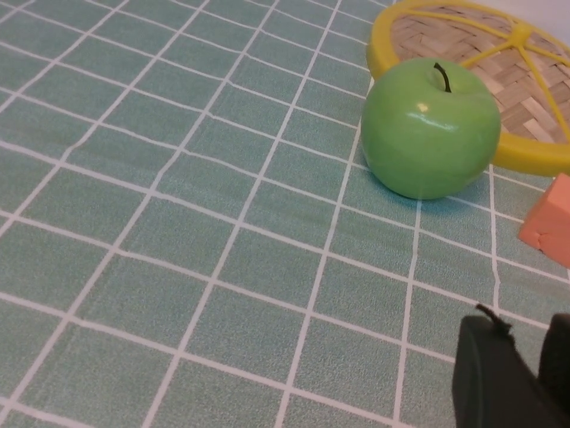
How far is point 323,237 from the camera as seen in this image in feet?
0.946

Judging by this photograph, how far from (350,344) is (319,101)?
0.189 meters

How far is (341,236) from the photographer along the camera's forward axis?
29.2 centimetres

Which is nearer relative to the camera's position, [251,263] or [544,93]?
[251,263]

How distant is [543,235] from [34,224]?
0.901 feet

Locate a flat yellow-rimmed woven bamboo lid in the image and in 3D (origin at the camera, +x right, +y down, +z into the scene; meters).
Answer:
(529, 83), at (0.184, -0.098, 0.396)

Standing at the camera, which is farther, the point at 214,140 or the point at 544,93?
the point at 544,93

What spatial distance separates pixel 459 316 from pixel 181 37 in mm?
270

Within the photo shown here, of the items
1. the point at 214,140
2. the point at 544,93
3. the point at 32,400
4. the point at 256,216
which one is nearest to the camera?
the point at 32,400

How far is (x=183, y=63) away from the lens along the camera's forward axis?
0.370 metres

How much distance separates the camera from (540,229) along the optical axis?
31.0 centimetres

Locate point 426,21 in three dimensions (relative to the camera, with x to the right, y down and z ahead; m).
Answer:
(0.117, -0.159, 0.441)

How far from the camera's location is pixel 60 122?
1.005 feet

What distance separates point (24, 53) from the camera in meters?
0.340

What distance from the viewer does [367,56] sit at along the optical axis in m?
0.429

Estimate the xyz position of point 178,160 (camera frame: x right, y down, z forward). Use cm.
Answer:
(-6.0, -3.0, 30.5)

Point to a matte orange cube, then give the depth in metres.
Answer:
[564,220], 0.298 metres

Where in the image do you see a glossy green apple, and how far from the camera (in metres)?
[428,128], 0.281 metres

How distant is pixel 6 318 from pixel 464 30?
379 mm

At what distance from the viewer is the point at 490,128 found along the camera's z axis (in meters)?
0.289
